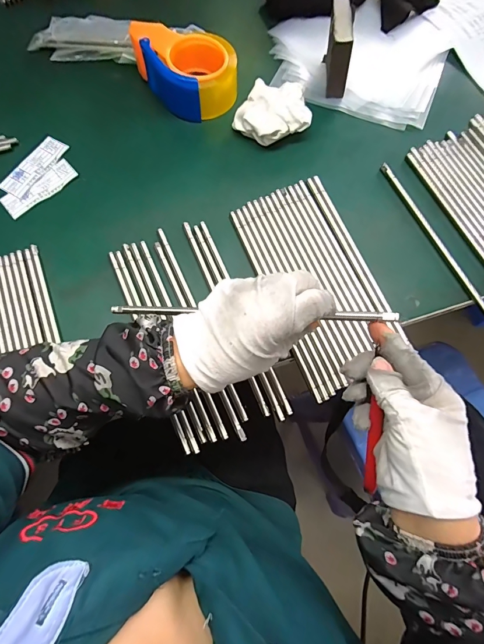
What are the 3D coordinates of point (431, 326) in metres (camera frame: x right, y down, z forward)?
(0.555, 0.015, 1.020)

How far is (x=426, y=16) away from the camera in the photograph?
51.3cm

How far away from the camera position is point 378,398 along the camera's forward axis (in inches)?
9.90

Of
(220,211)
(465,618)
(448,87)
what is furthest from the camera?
(448,87)

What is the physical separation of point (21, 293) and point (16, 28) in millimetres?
452

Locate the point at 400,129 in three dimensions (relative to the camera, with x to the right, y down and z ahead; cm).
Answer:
(20.9, -25.3, 45.7)

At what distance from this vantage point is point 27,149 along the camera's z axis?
18.28 inches

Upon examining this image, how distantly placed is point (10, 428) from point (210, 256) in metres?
0.257

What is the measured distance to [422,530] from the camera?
0.230m

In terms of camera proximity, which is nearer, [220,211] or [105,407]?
[105,407]

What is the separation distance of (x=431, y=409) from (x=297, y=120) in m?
0.372

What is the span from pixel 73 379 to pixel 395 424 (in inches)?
8.97

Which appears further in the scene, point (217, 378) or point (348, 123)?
point (348, 123)

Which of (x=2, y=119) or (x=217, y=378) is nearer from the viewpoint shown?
(x=217, y=378)

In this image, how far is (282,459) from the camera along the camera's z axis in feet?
1.726

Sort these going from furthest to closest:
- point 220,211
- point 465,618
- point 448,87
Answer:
point 448,87, point 220,211, point 465,618

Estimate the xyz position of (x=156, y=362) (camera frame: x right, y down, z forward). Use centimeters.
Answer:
(-6.1, 2.9, 24.7)

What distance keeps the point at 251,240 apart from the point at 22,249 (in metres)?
0.272

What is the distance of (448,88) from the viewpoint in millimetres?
475

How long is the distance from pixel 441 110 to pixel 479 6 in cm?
19.1

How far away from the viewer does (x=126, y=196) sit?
1.440ft

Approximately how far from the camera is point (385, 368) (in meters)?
0.257

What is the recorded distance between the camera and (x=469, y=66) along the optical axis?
485 millimetres
